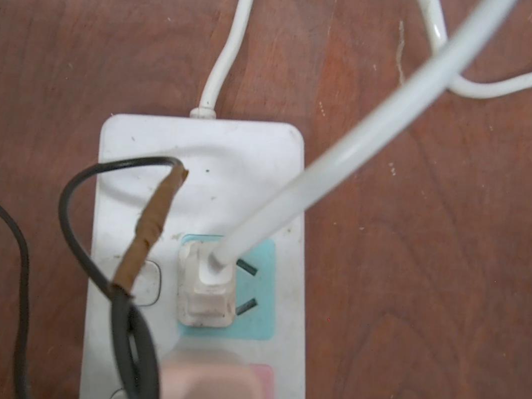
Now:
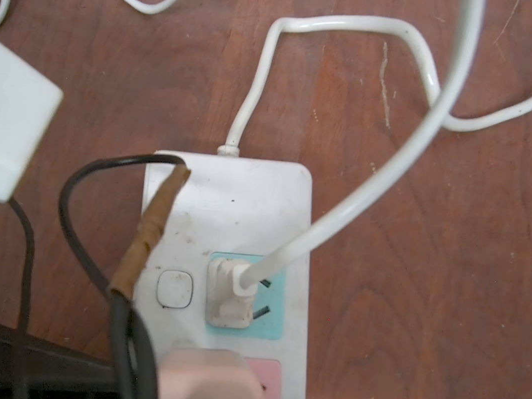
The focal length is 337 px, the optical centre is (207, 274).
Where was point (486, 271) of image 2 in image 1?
[531, 288]
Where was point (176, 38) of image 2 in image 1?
[156, 23]
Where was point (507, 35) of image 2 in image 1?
out of view
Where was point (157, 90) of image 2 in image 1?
[134, 83]
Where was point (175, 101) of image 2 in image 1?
[155, 96]
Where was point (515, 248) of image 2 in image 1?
out of view
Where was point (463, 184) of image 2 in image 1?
[499, 185]
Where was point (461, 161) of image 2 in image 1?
[496, 158]
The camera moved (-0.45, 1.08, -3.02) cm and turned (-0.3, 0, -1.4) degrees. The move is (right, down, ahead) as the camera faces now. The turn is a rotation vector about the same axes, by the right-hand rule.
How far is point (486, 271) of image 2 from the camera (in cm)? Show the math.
Match in image 1: (531, 288)
Lens distortion: small
With the camera's turn undone = (531, 288) rotated by (0.3, 0, 1.4) degrees = (530, 294)
Shift in x = 530 - 486 = 44 px
Pixels from centre = 530 - 207 = 323 px
Depth = (focal length × move right - pixels from centre × move ahead) / shift = (337 × (-0.45) - 323 × (-3.02)) / 44 = (-151.65 - (-975.46)) / 44 = 823.81 / 44 = 18.7 cm
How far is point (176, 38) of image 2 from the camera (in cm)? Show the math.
Match in image 1: (156, 23)
Lens distortion: small, but non-square pixels can throw off triangulation
Depth by eye ≈ 19.6 cm
